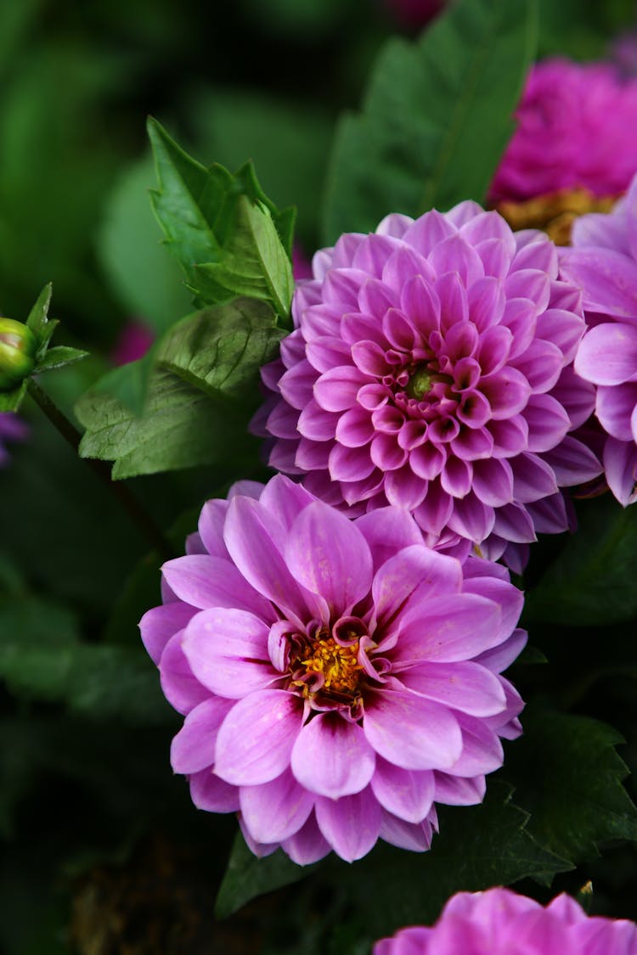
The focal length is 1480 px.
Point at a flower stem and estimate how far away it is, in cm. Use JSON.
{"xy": [104, 474], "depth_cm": 39.9}
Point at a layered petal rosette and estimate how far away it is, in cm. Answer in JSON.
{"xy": [332, 671], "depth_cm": 37.6}
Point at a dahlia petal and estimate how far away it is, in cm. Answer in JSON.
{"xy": [262, 555], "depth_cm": 36.2}
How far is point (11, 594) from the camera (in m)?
0.509
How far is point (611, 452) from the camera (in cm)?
35.9
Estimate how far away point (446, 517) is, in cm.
35.6
